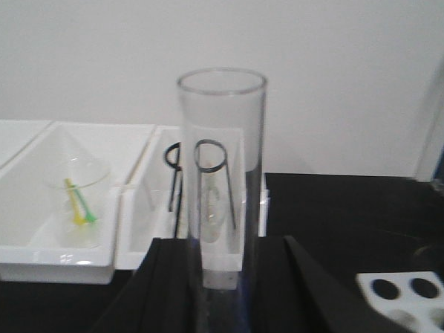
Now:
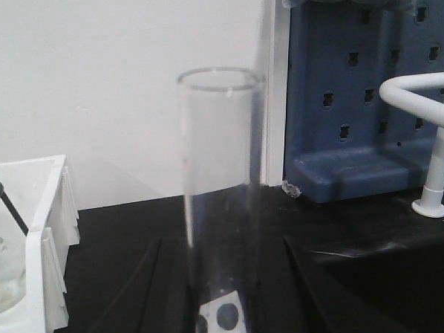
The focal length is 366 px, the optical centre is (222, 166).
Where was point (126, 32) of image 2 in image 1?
[323, 28]
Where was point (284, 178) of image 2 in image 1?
[436, 177]
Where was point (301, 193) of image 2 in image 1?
out of view
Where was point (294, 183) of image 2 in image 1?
out of view
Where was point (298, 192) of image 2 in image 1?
out of view
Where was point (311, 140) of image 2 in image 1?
out of view
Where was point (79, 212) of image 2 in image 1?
[246, 174]
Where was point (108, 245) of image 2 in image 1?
[275, 208]
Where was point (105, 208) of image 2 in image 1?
[266, 175]
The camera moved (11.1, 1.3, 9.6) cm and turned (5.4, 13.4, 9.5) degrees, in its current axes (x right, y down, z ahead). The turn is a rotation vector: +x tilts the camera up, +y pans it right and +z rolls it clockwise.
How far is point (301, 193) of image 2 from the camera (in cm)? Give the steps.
In image 1: out of view, so can't triangulate
Estimated depth ≈ 55.5 cm
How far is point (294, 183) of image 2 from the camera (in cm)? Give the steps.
In image 1: out of view, so can't triangulate
Estimated depth ≈ 56.9 cm
